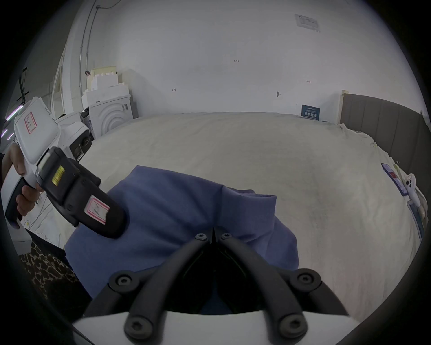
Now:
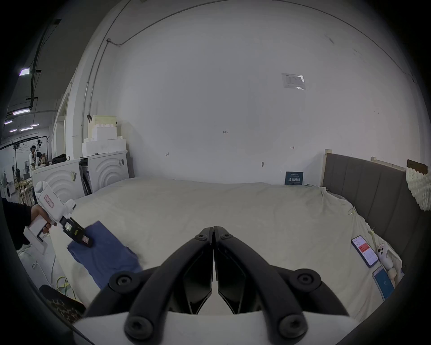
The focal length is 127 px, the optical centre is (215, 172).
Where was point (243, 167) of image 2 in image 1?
[256, 96]
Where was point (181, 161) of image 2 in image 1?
[189, 94]
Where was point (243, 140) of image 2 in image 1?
[256, 69]
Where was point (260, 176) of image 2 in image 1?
[275, 107]
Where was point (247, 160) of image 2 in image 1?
[260, 89]
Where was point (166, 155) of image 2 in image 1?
[172, 90]
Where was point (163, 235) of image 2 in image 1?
[171, 138]
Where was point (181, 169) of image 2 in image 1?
[190, 103]
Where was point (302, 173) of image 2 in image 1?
[318, 109]
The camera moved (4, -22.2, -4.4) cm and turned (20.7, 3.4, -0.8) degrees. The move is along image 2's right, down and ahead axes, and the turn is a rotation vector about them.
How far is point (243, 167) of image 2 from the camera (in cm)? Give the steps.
Match in image 1: (256, 96)
Lens distortion: too large to triangulate
Estimated depth ~ 114.5 cm
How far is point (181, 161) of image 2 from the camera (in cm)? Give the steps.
Match in image 1: (189, 94)
Lens distortion: too large to triangulate
Estimated depth ~ 129.7 cm
